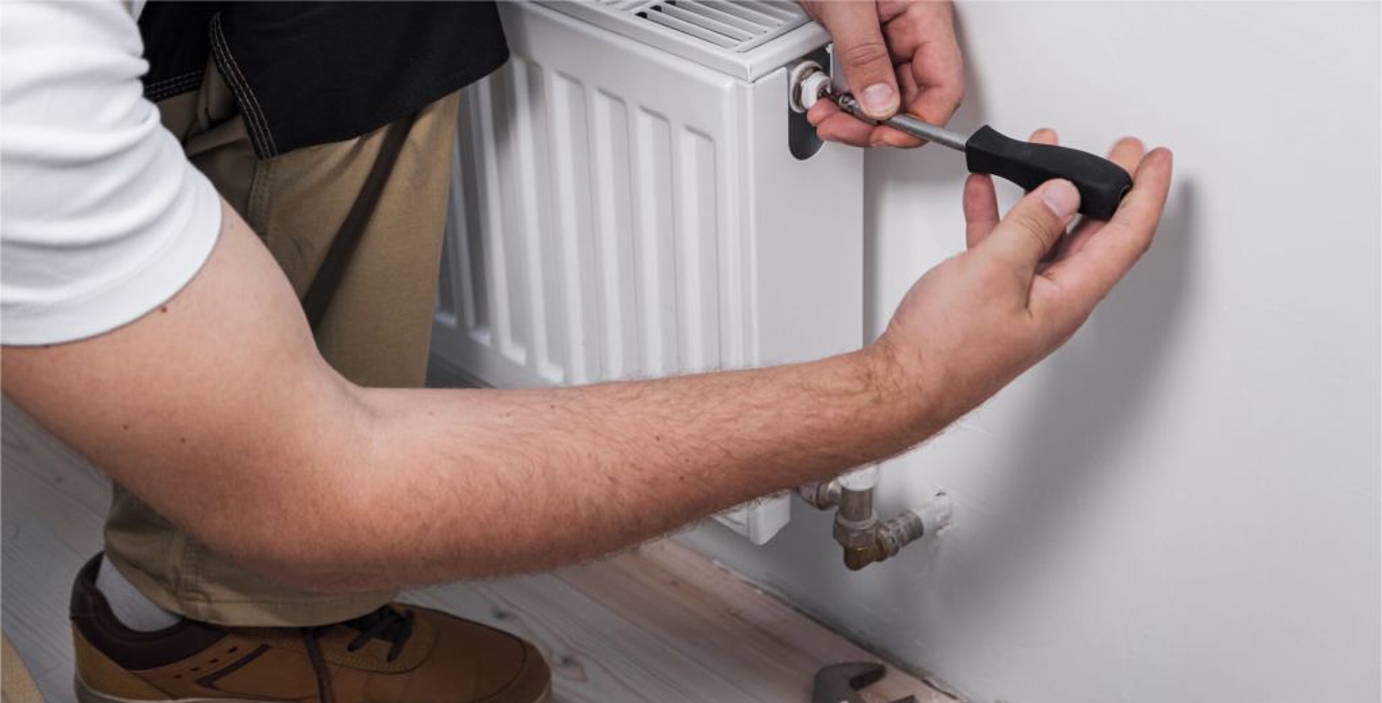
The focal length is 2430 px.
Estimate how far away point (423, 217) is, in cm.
163.7
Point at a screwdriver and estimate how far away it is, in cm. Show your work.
Pixel: (1015, 159)
Edge pixels: (821, 96), (1126, 192)
Size in the image = √((1126 − 821)² + (192 − 96)²) = 320 px
Real size ≈ 17.8 cm
Distance = focal length × real size / size in the image = 2430 × 17.8 / 320 = 135.2 cm
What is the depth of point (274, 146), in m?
1.537
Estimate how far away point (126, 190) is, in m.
1.178
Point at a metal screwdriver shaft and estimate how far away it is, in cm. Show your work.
Pixel: (903, 123)
Edge pixels: (825, 96), (964, 143)
Size in the image = √((964 − 825)² + (143 − 96)²) = 147 px
Real size ≈ 8.7 cm
Distance = focal length × real size / size in the image = 2430 × 8.7 / 147 = 143.8 cm
